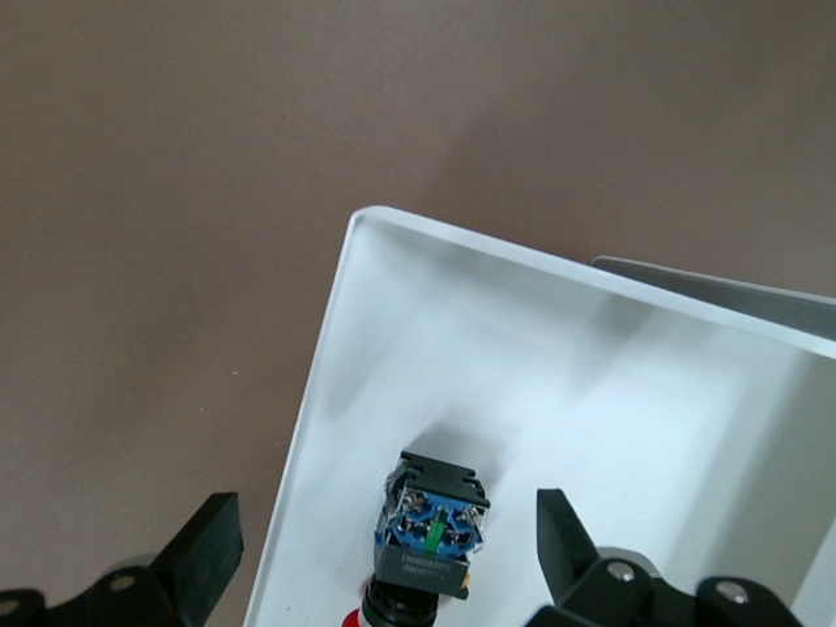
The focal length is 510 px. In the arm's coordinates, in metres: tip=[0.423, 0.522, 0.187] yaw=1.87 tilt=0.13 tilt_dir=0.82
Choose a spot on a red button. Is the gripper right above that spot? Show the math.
Red button: at (429, 540)
Spot straight below the gripper: (386, 448)
Offset right in the picture ≈ 0.013 m
Offset up in the picture ≈ -0.015 m
Picture right, in the arm's axes = (cos(yaw), sin(yaw)) = (cos(1.87), sin(1.87)) = (-0.295, 0.956)
Picture up, in the arm's axes = (-sin(yaw), cos(yaw)) = (-0.956, -0.295)
Move = offset right × picture right + offset up × picture up = 0.013 × (-0.295, 0.956) + (-0.015) × (-0.956, -0.295) = (0.011, 0.017) m
New position = tip + move = (0.423, 0.522) + (0.011, 0.017) = (0.434, 0.539) m
Length of the move = √(0.011² + 0.017²) = 0.02025 m
Lined up (within 0.02 m)? 0.02025 ≥ 0.02, so no
